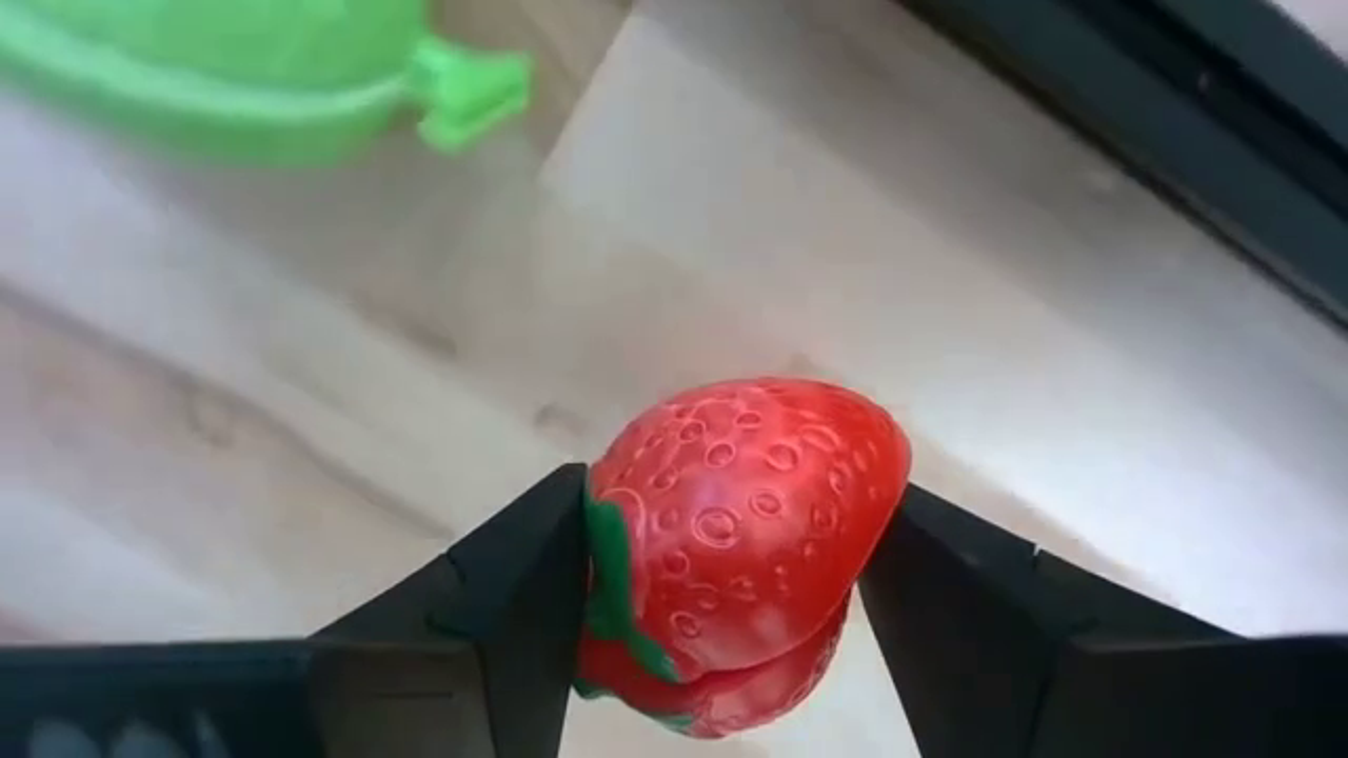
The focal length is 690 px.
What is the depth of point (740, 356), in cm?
12.4
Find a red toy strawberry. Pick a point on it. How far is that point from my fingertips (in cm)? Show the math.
Where the fingertips would meet: at (737, 493), depth: about 10.9 cm
Red toy strawberry: at (748, 527), depth: about 8.0 cm
Forward = object depth - fingertip depth = 8.0 - 10.9 = -2.9 cm
Right of the fingertips: about -0.1 cm
Down from the fingertips: about -0.1 cm
Distance = sqrt(forward^2 + right^2 + down^2) = sqrt((-2.9)^2 + (-0.1)^2 + (-0.1)^2) = 2.9 cm
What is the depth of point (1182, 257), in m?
0.107
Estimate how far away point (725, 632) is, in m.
0.081
